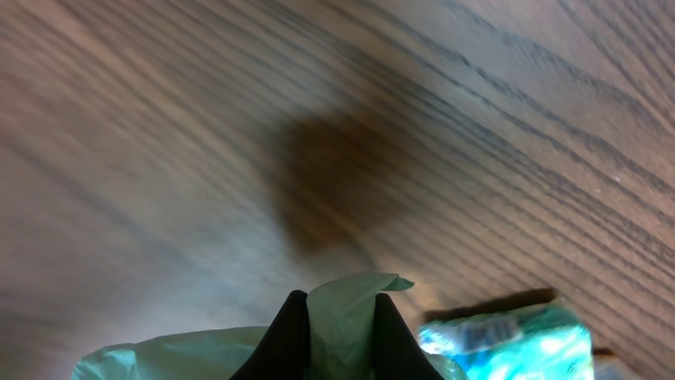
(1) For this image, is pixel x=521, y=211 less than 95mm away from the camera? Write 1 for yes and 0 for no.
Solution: 0
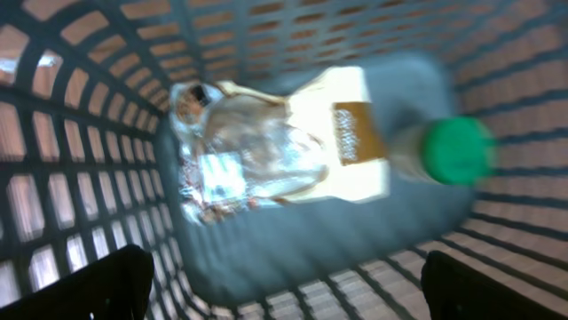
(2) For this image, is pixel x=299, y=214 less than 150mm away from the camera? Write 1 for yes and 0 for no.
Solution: 0
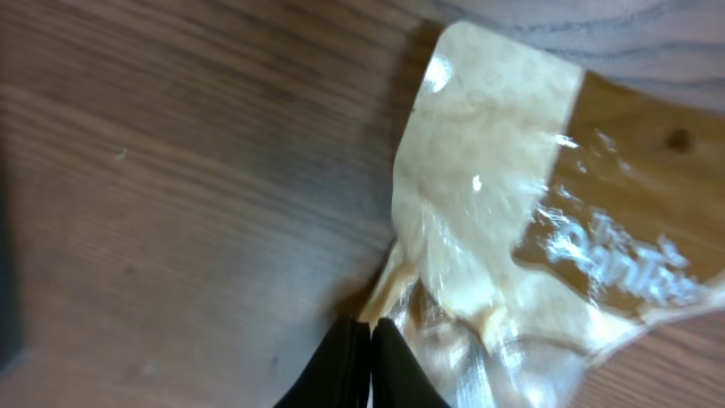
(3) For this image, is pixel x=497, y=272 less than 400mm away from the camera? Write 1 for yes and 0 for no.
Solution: 1
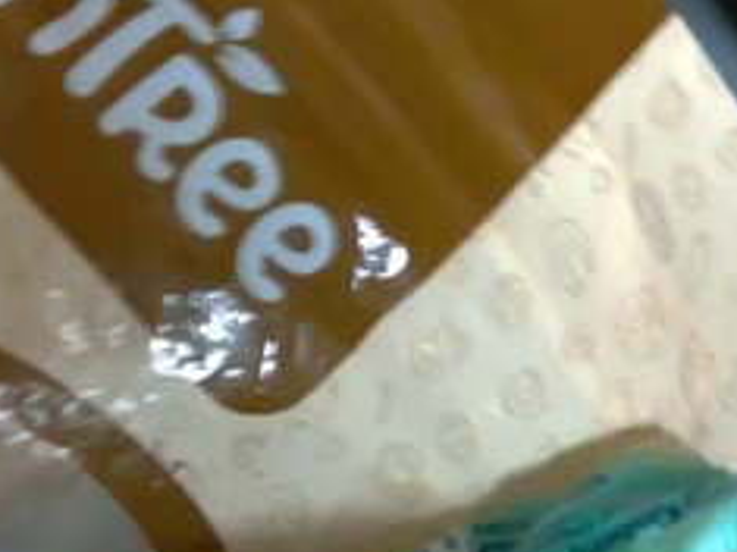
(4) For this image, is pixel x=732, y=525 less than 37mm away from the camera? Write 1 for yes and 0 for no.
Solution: 0
